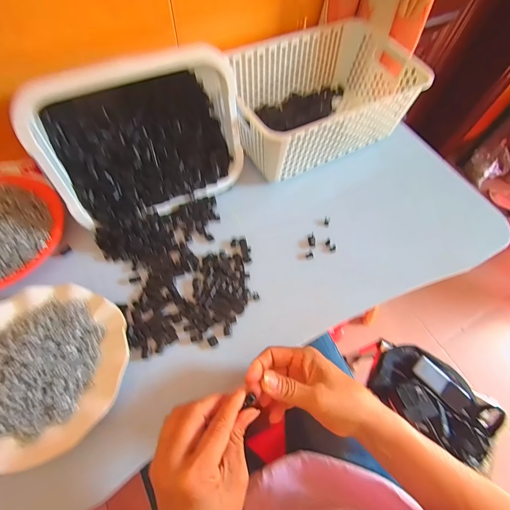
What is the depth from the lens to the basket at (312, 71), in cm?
50.6
